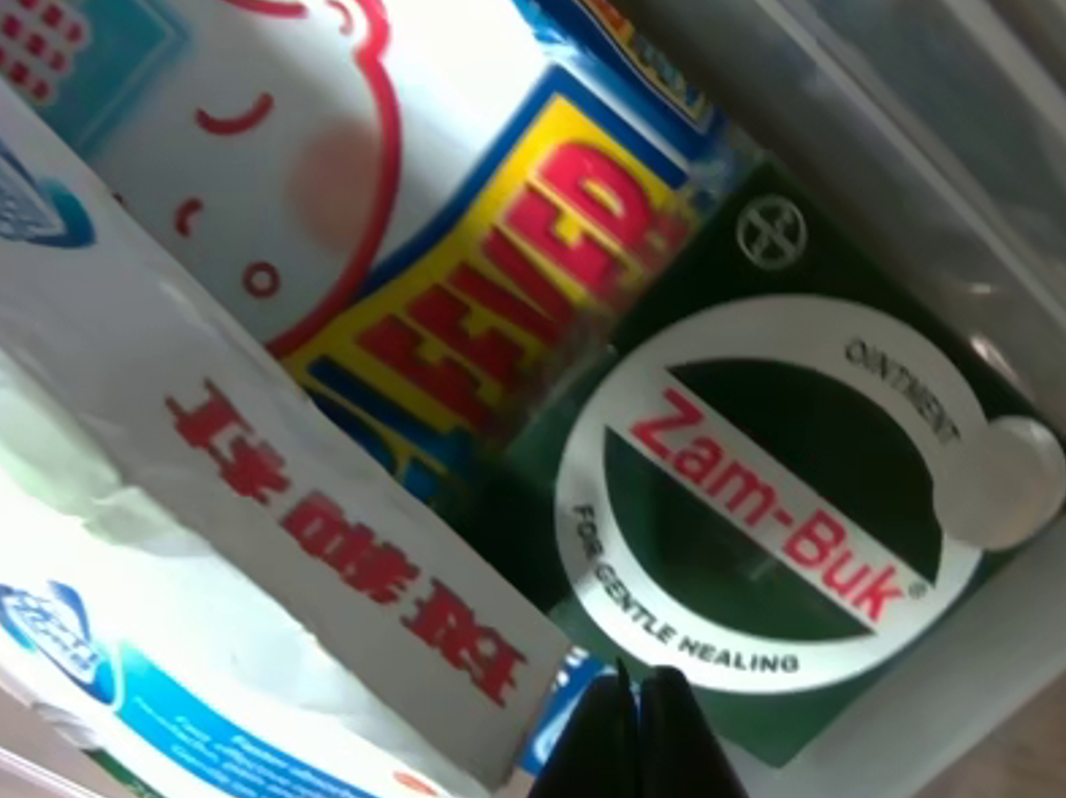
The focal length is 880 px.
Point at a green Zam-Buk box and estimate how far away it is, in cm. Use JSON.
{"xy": [785, 476], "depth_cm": 11.7}
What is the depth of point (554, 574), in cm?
12.4
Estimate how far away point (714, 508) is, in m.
0.118
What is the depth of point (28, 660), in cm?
9.8
